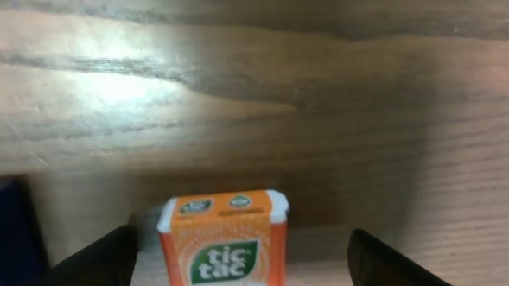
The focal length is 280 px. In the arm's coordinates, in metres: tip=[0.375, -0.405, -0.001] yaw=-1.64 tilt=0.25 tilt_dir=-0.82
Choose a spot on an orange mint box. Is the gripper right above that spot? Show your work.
Orange mint box: at (223, 244)
Going straight down, the gripper lands at: (236, 246)
Error right in the image ≈ -0.005 m
Error up in the image ≈ 0.013 m
Image right, in the arm's axes = (cos(yaw), sin(yaw)) = (cos(-1.64), sin(-1.64)) = (-0.069, -0.998)
Image up, in the arm's axes = (-sin(yaw), cos(yaw)) = (0.998, -0.069)
Move = error right × image right + error up × image up = -0.005 × (-0.069, -0.998) + 0.013 × (0.998, -0.069) = (0.013, 0.004) m
Goal = tip + move = (0.375, -0.405) + (0.013, 0.004) = (0.388, -0.401) m
Distance to move = √(0.013² + 0.004²) = 0.014 m
Lined up (within 0.02 m)? 0.014 < 0.02, so yes
